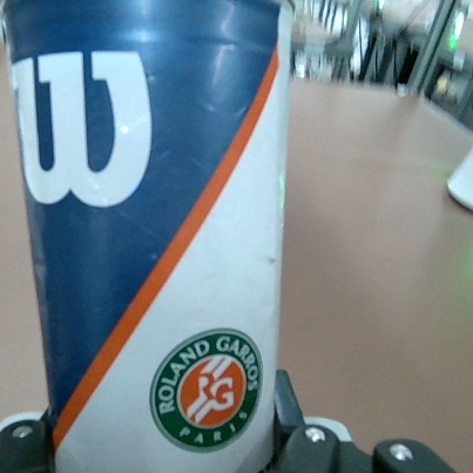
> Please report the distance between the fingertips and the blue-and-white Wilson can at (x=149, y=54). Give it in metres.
0.124
